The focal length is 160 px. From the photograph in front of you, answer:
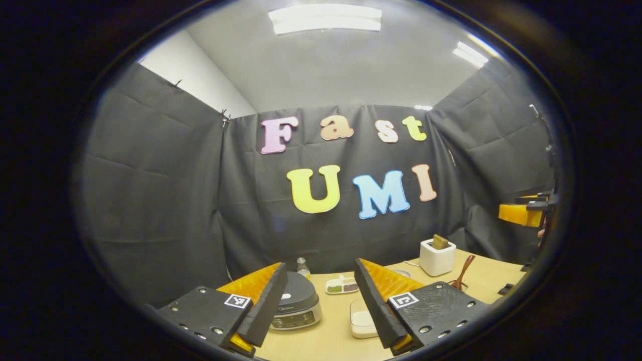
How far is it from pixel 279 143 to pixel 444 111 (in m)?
1.49

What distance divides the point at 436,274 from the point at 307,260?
30.40 inches

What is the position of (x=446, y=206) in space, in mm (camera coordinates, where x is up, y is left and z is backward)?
(-210, -964, -958)

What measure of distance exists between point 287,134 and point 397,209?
40.06 inches

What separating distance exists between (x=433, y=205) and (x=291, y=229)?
1.04 metres

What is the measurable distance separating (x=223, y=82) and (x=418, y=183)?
2.97 metres

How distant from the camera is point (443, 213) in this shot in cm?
95.7

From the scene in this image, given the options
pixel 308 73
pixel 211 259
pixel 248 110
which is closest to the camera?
pixel 211 259

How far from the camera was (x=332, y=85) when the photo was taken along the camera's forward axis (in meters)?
2.28

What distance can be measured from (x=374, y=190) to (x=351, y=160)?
0.950 feet

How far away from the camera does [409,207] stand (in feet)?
3.25

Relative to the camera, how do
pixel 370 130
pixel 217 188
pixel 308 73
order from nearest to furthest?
pixel 217 188 < pixel 370 130 < pixel 308 73

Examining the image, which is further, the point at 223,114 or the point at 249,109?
the point at 249,109

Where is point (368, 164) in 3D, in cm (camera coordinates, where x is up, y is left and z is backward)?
(15.1, -33.2, -109.0)

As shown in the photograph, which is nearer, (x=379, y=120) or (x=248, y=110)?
(x=379, y=120)

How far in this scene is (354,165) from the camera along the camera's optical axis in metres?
1.09

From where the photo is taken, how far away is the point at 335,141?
3.765 feet

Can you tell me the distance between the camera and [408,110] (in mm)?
1266

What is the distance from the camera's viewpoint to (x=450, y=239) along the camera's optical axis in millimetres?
876

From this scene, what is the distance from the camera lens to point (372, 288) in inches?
3.31

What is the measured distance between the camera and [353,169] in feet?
3.56

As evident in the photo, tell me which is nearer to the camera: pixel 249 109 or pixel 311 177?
pixel 311 177

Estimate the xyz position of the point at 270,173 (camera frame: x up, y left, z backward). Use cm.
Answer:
(7.7, 35.6, -106.6)
